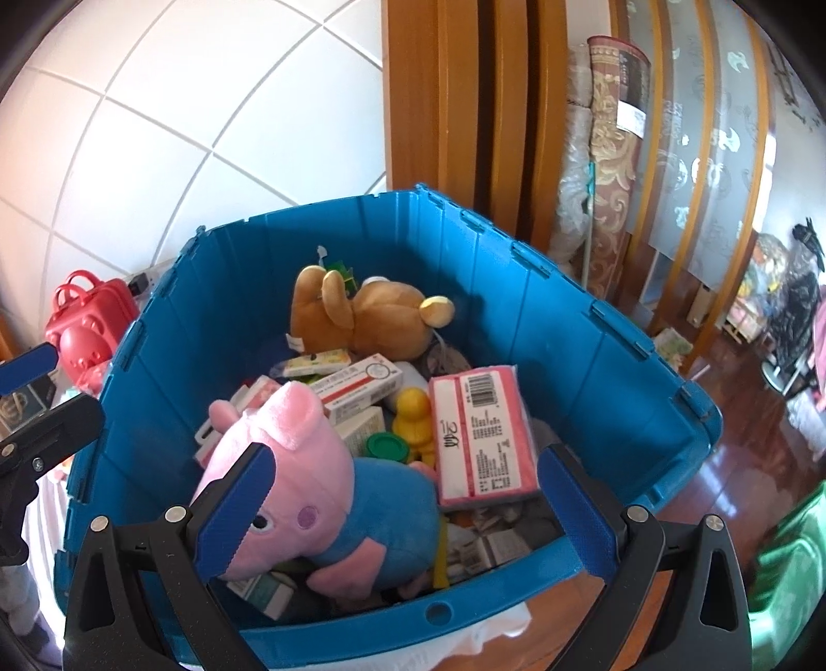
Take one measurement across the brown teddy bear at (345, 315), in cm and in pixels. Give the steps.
Actual span ~ 16.5 cm
Endpoints: (291, 305), (432, 332)
Apparent span = sqrt((432 - 291)**2 + (332 - 305)**2) = 144 px
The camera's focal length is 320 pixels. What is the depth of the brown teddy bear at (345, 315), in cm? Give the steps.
Distance from the camera = focal length * actual span / apparent span = 320 * 16.5 / 144 = 36.7 cm
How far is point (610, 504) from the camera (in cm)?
6.8
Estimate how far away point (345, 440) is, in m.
0.266
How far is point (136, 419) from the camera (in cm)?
17.8
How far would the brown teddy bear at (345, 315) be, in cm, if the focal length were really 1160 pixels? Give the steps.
Distance from the camera = focal length * actual span / apparent span = 1160 * 16.5 / 144 = 132.9 cm
